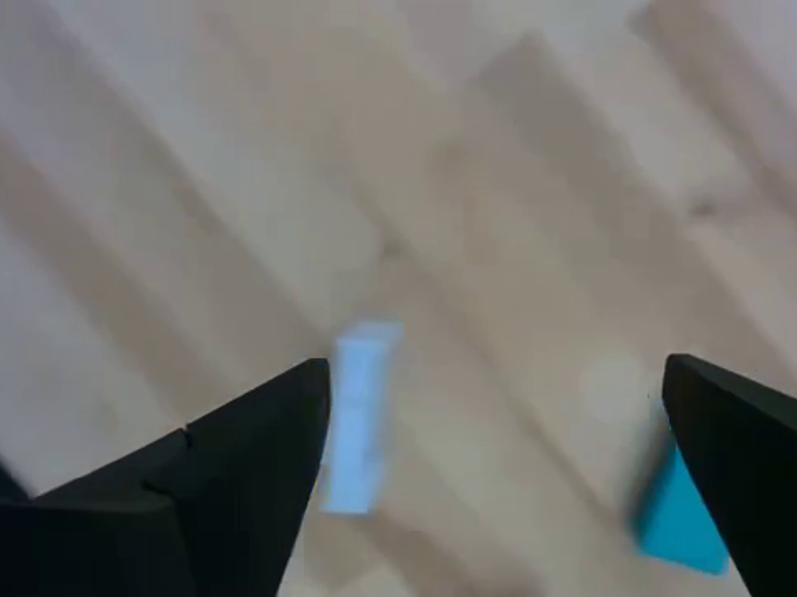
Wiping the photo from its right edge toward its left edge, which gets reached sooner, the white stick @ 361,420 or the teal block @ 681,518?
=> the teal block
Pulling the teal block @ 681,518 toward the side edge of the photo it's farthest from: right or left?
=> left
Suppose a hand presses on the camera-view left side of the white stick @ 361,420 and shoves it sideways; will the white stick @ 361,420 go toward the gripper or away from the gripper?
=> toward the gripper
If a gradient fades the image to black at its top edge, which of the white stick @ 361,420 or the teal block @ 681,518 would be dimmed more?
=> the white stick
